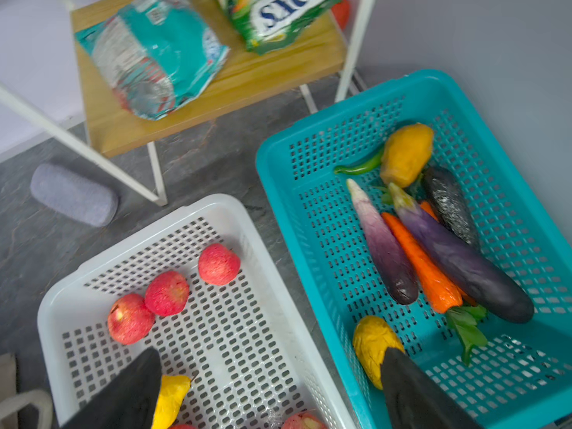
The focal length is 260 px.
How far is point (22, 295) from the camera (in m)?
0.415
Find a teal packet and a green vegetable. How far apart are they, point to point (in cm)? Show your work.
Teal packet: pixel (157, 53), depth ≈ 25.6 cm
Green vegetable: pixel (371, 164), depth ≈ 39.2 cm
Offset in the image plane ≈ 27.4 cm
Depth offset = 39.2 - 25.6 = 13.6 cm
Distance = √(offset in the image plane² + depth offset²) = √(27.4² + 13.6²) = 30.6 cm
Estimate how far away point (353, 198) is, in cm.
37.4
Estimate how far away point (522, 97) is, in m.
0.272
